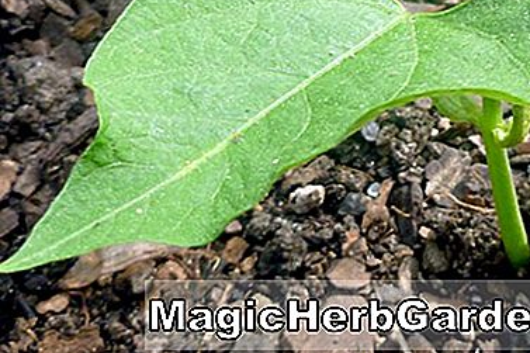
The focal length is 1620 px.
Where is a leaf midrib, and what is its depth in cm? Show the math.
Location: (234, 134)
Edges: (28, 258), (411, 16)
Size in pixels = √((411 − 28)² + (258 − 16)²) = 453 px
Real size ≈ 7.3 cm
Distance from the camera = focal length × real size ÷ size in pixels = 1620 × 7.3 ÷ 453 = 26.1 cm
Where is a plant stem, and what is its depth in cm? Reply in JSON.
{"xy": [518, 124], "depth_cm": 27.9}
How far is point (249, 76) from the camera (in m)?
0.253
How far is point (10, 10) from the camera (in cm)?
35.7
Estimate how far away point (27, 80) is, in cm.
34.2
